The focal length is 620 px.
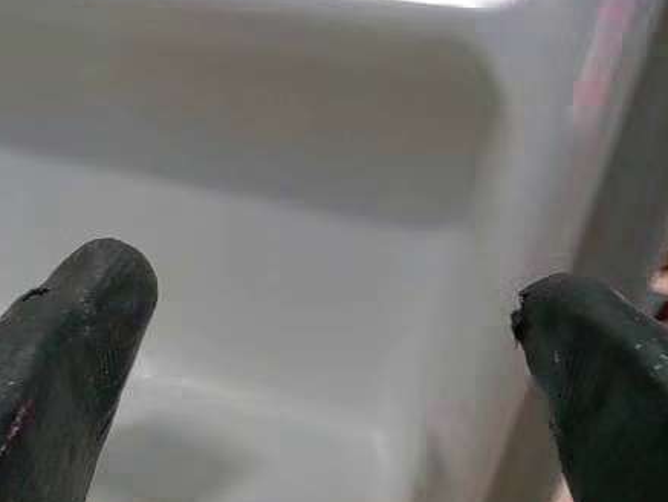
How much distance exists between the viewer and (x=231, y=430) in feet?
0.854

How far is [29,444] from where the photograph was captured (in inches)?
2.34

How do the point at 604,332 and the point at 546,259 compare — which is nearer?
the point at 604,332

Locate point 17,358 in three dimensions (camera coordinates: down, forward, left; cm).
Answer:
(1.2, 6.3, 3.4)

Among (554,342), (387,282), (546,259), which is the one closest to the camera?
(554,342)

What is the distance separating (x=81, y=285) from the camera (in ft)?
0.269

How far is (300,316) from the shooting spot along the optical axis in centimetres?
23.4

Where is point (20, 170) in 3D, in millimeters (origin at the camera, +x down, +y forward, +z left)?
(-33, 240, 128)

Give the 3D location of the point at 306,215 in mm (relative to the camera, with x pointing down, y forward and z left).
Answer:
(-12, 213, 10)

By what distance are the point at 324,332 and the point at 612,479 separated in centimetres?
16.0

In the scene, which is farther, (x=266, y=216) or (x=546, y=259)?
(x=266, y=216)

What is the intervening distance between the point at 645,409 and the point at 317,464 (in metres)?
0.197

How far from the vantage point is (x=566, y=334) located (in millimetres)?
92

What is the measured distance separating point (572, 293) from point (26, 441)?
0.253ft

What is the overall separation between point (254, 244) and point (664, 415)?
0.169m

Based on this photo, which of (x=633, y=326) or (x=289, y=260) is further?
(x=289, y=260)

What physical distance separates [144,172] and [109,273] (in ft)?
0.468

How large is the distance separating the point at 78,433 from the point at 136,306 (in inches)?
1.09

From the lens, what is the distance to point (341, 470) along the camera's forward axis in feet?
0.821

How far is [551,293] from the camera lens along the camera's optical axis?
0.098 meters

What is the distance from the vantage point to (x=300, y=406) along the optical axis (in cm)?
25.3

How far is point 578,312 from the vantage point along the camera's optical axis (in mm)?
90

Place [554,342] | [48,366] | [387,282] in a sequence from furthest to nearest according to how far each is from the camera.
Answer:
[387,282] → [554,342] → [48,366]
